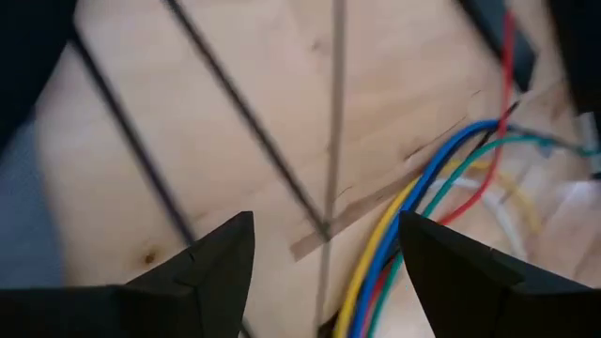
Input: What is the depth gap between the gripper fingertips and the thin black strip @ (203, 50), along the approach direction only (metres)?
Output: 0.052 m
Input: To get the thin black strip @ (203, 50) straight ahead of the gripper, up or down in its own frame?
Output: up
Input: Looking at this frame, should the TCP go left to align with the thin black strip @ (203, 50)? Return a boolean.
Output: true
